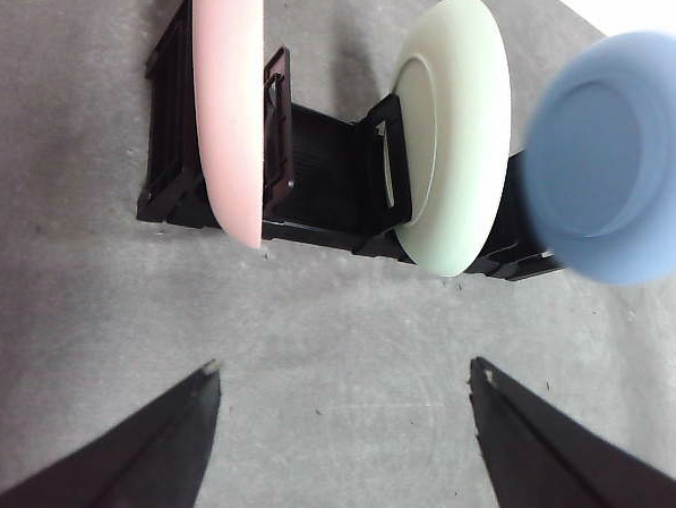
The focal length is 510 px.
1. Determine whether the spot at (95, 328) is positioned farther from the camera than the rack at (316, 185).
no
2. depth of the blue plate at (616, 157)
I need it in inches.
Looks like 13.5 inches.
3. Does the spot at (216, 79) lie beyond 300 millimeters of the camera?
no
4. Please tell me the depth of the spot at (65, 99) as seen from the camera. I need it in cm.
32.8 centimeters or so.
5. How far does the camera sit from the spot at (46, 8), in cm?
I'd say 33.7 centimeters.
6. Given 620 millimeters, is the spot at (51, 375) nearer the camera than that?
yes
